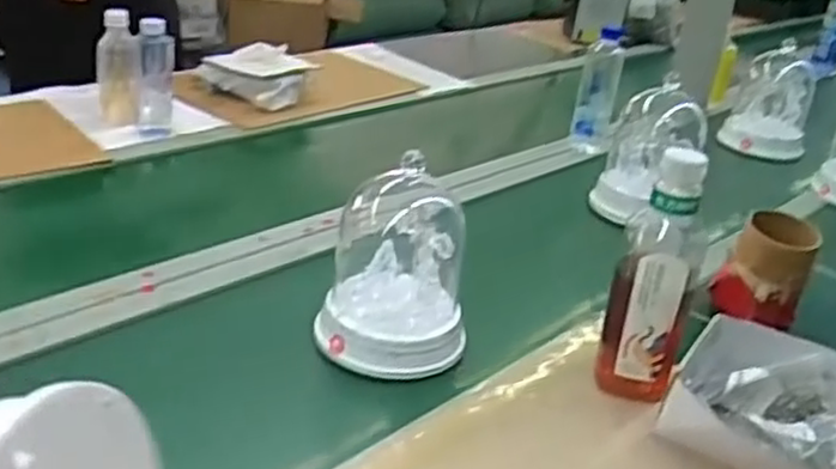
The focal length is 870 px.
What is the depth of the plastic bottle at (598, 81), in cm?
153.5
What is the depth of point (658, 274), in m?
0.79
